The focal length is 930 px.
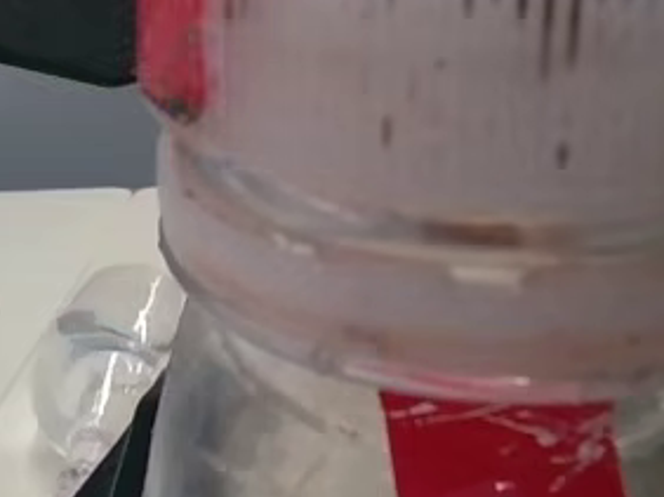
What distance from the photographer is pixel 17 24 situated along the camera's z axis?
8.7 centimetres

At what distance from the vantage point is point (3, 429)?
40.3 cm

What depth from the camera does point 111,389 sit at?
1.179ft

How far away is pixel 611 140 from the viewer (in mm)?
58

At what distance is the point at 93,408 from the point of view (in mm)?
355

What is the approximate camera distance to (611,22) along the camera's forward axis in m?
0.06
